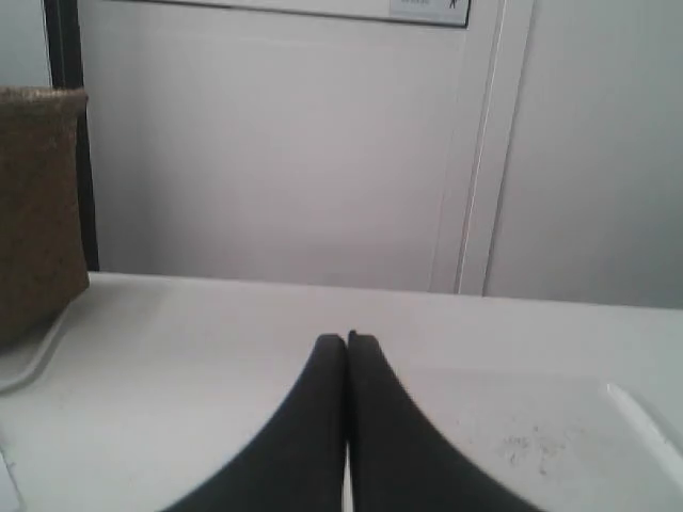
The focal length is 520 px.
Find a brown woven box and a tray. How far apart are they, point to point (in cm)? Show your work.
Brown woven box: at (37, 203), depth ≈ 53.6 cm
Tray: at (630, 411), depth ≈ 52.2 cm
Gap across the image ≈ 62.5 cm
Depth gap = 53.6 - 52.2 = 1.4 cm
Total distance = √(gap across the image² + depth gap²) = √(62.5² + 1.4²) = 62.5 cm
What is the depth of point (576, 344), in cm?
64.7
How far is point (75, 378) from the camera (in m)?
0.522
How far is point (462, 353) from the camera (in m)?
0.615
